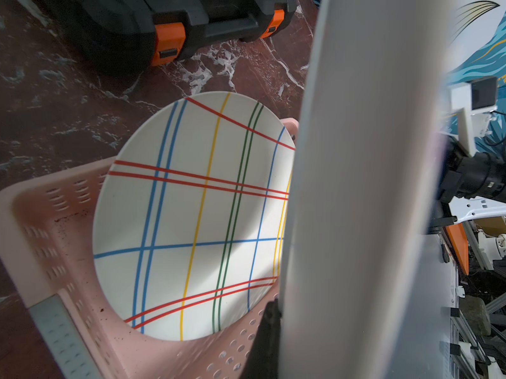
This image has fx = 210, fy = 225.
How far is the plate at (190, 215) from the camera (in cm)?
18.9
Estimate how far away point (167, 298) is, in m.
0.203
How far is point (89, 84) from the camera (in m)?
0.229
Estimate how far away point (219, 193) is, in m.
0.231
